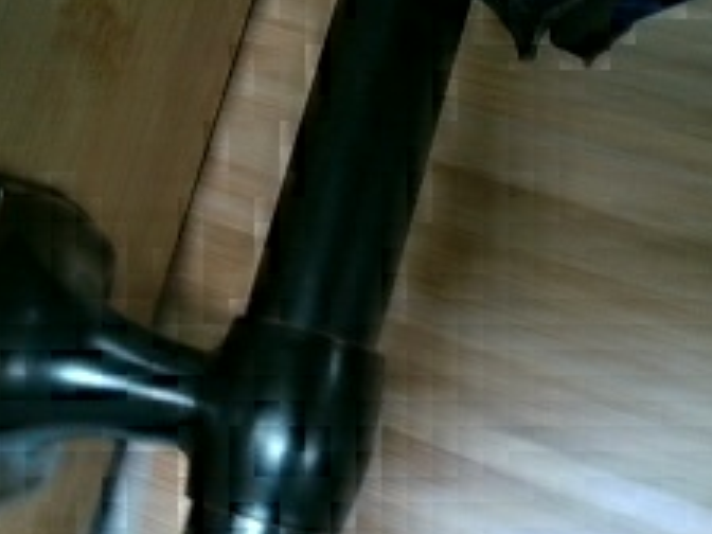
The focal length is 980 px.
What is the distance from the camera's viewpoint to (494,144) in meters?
0.22

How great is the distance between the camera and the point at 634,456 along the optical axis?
0.656 ft

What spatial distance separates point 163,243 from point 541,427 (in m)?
0.09

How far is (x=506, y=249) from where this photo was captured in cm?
21.2

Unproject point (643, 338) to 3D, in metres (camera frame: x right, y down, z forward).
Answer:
(0.059, 0.015, 0.202)

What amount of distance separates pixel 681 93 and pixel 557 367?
0.07 m

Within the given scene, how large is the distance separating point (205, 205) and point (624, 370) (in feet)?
0.32

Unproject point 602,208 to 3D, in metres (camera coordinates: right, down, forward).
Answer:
(0.052, -0.013, 0.208)

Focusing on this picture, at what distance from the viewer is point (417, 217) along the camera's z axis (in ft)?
0.72

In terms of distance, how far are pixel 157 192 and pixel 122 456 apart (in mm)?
58

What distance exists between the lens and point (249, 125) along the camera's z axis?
225mm

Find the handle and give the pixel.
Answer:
(338, 233)

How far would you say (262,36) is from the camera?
0.752 feet

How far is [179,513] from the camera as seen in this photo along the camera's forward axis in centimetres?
21.0

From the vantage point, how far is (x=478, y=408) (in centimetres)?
20.8
